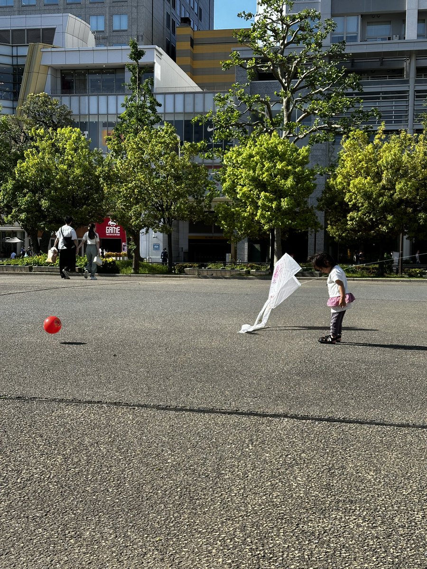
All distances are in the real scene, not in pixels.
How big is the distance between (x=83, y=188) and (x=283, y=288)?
32593 mm

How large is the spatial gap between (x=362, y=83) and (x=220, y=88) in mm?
21536

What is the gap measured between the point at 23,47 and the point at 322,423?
68980mm

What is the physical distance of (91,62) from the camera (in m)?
59.8

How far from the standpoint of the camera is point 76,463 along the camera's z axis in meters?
3.35

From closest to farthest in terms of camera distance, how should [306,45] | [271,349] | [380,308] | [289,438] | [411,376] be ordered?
[289,438], [411,376], [271,349], [380,308], [306,45]

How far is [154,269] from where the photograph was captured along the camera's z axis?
3522cm

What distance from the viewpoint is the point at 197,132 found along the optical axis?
55.2 meters

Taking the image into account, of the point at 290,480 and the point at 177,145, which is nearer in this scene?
the point at 290,480

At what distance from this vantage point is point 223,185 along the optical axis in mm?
36031

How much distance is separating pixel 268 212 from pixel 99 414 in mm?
29177

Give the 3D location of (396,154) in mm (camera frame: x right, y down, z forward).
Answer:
(10848, -7696, 35094)

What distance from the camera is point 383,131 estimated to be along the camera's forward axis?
149 feet

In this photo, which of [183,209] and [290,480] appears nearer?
[290,480]

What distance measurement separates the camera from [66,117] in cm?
4869

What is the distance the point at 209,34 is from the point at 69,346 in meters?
79.4

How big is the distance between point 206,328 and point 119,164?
29.1 meters

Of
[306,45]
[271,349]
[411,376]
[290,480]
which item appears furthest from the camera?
[306,45]

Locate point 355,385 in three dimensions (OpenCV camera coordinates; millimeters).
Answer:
(1314, 937, 5473)

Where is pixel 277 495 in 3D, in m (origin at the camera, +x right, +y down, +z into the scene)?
(0.32, 1.05, 2.95)

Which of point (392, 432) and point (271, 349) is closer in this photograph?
point (392, 432)

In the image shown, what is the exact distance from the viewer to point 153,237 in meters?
55.2

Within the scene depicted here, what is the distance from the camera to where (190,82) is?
70.9 m
